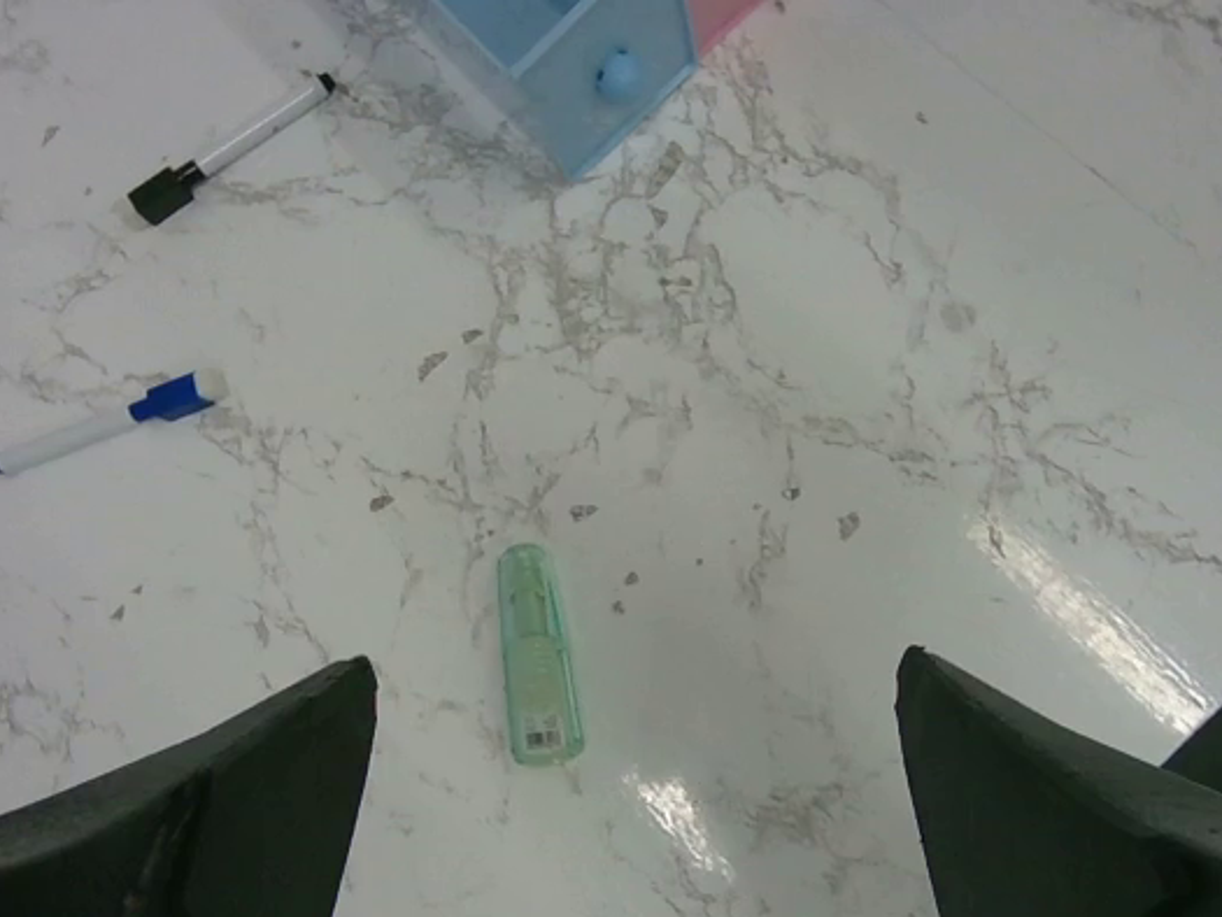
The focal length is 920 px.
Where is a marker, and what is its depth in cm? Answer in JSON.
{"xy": [166, 192], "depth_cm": 39.8}
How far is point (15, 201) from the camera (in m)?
0.423
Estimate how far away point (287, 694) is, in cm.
12.5
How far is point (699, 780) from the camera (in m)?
0.346
